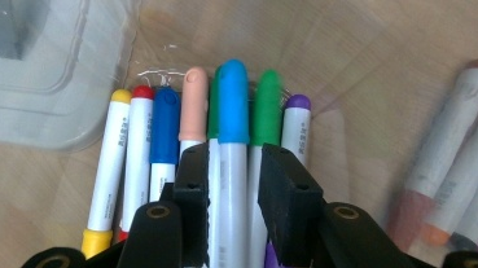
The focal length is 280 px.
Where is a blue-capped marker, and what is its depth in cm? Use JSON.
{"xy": [232, 102], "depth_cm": 16.0}
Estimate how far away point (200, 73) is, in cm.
17.5
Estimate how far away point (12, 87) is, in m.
0.200
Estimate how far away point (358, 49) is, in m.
0.183
